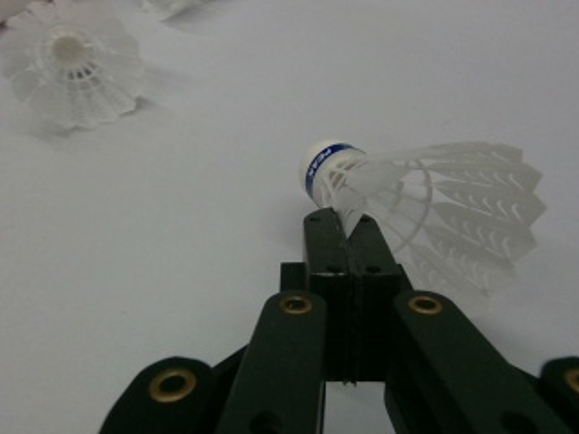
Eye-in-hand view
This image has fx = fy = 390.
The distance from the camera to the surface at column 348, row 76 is 24.5 centimetres.
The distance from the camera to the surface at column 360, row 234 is 9.3 centimetres.
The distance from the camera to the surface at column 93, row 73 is 21.6 centimetres.
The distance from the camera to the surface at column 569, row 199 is 17.6 centimetres.
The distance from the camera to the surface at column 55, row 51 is 20.2 centimetres.
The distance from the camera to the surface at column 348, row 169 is 12.4 centimetres.
